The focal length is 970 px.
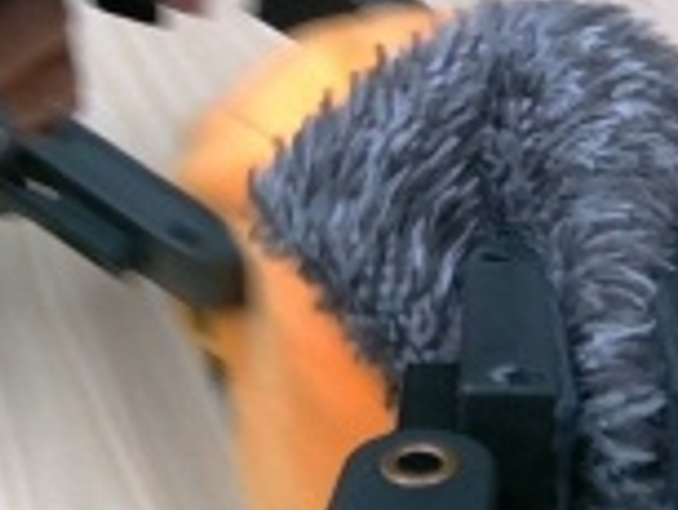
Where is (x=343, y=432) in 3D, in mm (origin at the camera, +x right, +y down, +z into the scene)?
(1, 22, 122)

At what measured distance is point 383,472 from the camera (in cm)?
6.9

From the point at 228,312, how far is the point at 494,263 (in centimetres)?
6.4

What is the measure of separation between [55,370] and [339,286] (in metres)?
0.20

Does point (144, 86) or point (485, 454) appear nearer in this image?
point (485, 454)

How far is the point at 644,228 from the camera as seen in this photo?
0.09 metres

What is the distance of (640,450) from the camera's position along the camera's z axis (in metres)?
0.08

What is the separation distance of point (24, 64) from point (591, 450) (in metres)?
0.18

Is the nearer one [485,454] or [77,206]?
[485,454]

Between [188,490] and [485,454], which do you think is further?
[188,490]

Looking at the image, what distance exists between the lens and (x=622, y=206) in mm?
90

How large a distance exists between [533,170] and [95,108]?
0.32m

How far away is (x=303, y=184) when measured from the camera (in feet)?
0.41

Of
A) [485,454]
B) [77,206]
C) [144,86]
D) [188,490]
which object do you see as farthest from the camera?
[144,86]

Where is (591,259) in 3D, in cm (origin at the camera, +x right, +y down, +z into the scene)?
(2.4, 0.0, 8.9)

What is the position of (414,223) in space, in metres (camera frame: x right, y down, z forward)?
(0.009, -0.003, 0.105)

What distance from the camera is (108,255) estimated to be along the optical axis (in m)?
0.16

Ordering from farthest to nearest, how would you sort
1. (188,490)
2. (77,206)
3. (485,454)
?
1. (188,490)
2. (77,206)
3. (485,454)

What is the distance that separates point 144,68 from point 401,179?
325 mm

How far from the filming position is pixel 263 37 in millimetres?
422

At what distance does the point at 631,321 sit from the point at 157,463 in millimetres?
195

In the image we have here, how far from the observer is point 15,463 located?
0.27 m

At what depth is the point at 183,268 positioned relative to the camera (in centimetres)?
14.7
